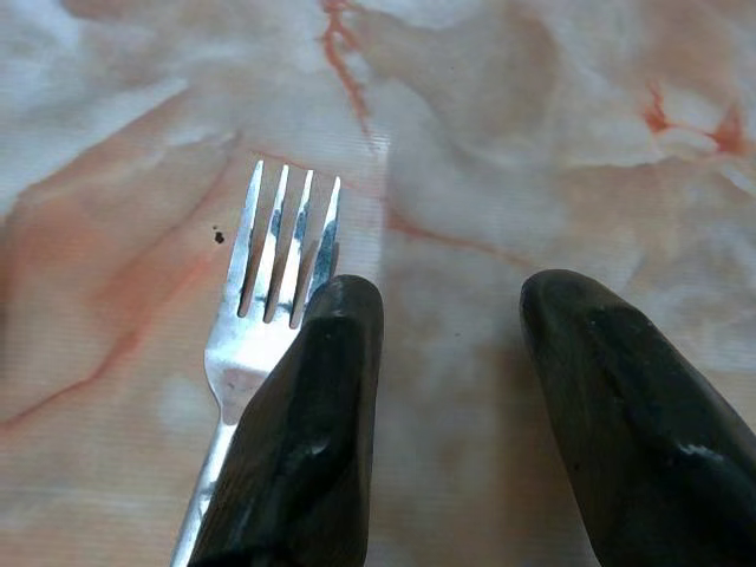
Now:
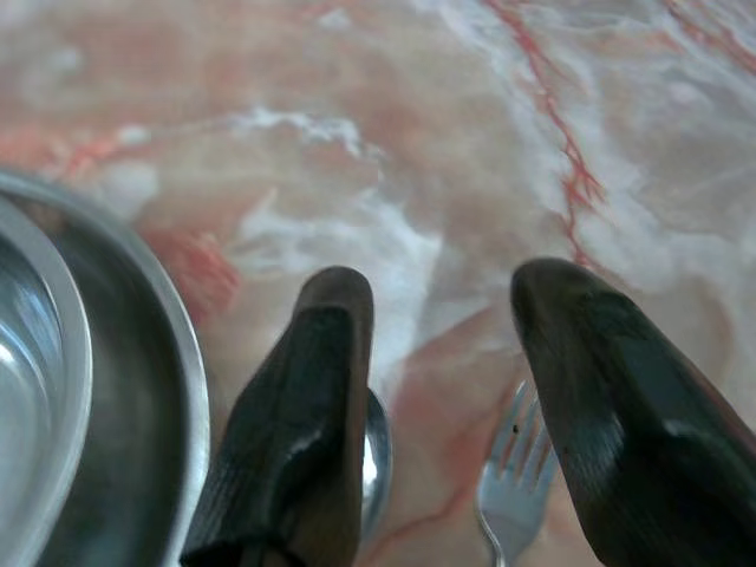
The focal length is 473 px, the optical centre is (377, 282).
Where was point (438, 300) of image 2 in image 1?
[105, 96]
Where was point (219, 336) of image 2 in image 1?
out of view
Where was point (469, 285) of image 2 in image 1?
[156, 67]
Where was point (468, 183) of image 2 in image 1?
out of view
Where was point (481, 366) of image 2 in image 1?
[169, 167]
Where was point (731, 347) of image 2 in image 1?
[554, 73]
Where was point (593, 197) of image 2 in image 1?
out of view
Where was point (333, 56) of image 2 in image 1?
out of view
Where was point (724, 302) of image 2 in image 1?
[545, 22]
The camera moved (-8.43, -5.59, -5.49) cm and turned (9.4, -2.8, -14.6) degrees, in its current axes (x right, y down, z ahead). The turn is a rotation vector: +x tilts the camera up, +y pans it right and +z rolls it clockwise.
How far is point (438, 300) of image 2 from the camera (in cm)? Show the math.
In image 1: (105, 96)
Lens distortion: small
Corrected for the turn = (105, 96) rotated by (-9.4, 2.8, 14.6) degrees = (190, 130)
Disparity in x = 190 - 438 = -248 px
Pixels from centre = 190 - 377 = -187 px
Depth = (focal length × move right - pixels from centre × move ahead) / disparity = (473 × (-8.43) - (-187) × (-5.49)) / (-248) = (-3987.39 - 1026.63) / (-248) = -5014.02 / (-248) = 20.2 cm
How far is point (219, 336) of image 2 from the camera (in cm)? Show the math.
In image 1: out of view, so can't triangulate
Estimated depth ≈ 17.5 cm
